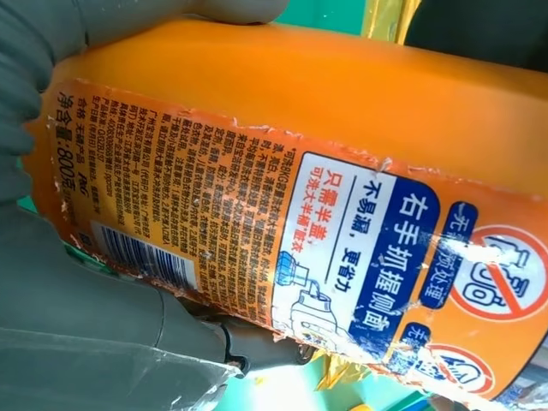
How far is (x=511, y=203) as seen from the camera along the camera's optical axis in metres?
0.068

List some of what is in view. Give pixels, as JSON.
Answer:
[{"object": "bottle", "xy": [348, 215]}]

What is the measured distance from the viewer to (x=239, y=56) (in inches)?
3.62

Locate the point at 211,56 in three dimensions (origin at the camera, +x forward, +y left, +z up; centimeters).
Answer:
(9.1, 1.5, 3.7)

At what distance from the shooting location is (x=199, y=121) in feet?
0.287

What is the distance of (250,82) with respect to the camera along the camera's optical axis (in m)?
0.090

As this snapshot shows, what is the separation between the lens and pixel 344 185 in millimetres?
78

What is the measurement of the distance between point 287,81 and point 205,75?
0.020 metres

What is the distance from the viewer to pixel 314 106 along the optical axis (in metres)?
0.085

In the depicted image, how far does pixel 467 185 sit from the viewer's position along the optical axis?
7.0 cm

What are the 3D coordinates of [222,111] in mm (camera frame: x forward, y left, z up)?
(87, 12, 22)

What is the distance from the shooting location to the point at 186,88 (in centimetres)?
8.9
